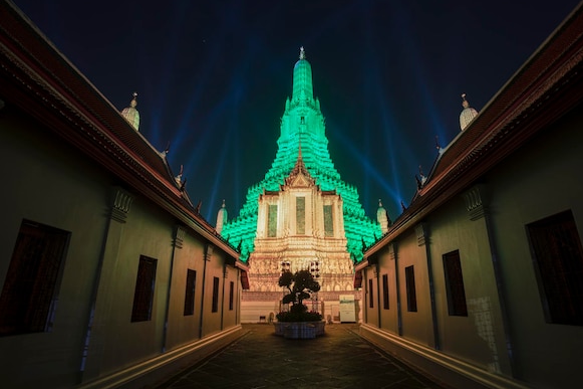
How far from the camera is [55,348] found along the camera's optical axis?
4.42m

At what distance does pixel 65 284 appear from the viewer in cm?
463

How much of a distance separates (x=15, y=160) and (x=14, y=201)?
51 cm

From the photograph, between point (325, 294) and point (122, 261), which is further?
point (325, 294)

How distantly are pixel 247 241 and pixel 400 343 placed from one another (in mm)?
38994

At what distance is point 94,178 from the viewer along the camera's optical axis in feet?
17.4

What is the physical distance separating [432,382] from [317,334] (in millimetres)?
10174

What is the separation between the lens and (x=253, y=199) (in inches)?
2004

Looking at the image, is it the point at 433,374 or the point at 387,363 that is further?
the point at 387,363

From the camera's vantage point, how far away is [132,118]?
871 inches

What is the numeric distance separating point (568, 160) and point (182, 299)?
8.80 m

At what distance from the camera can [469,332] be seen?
19.3ft

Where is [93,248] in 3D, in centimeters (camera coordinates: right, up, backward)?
(-323, -89, -517)

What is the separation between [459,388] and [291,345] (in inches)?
296

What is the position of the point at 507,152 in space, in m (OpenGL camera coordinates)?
(3.13, 0.61, -4.45)

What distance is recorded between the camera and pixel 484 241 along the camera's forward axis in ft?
17.3

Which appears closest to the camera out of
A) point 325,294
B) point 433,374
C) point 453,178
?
point 453,178

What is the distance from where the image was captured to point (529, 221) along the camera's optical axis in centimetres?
443

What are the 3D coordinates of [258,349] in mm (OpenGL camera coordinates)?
(-1156, -5442, -10951)

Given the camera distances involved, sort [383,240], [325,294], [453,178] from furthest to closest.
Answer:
[325,294], [383,240], [453,178]

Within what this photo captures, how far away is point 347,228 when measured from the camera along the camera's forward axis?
158ft

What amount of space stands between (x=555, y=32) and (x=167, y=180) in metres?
14.2

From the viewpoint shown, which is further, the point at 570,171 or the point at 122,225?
the point at 122,225
